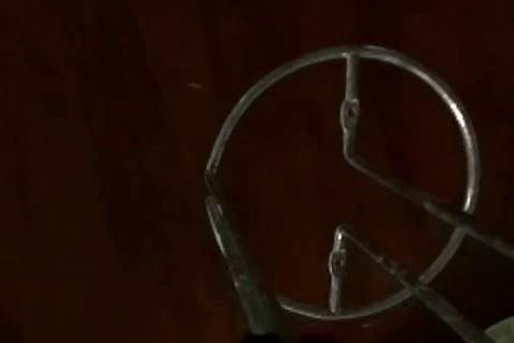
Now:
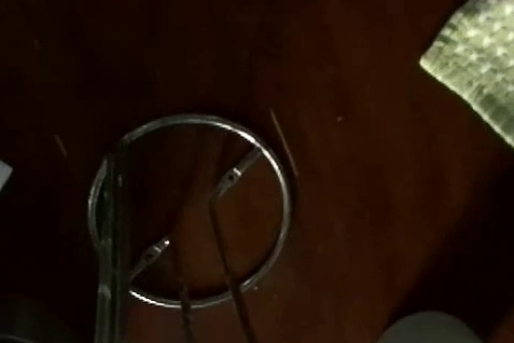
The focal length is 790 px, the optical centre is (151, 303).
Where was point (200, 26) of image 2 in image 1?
out of view
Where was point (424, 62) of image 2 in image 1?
out of view
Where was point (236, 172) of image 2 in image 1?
out of view
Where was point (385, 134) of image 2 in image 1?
out of view
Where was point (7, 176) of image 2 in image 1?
out of view
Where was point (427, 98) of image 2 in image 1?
out of view
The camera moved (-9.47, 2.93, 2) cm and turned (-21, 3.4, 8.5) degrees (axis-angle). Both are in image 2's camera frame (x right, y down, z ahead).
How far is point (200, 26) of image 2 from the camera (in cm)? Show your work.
In image 1: out of view, so can't triangulate
Depth ~ 44.1 cm
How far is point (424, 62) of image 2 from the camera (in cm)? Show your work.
In image 1: out of view, so can't triangulate
Depth ~ 45.4 cm
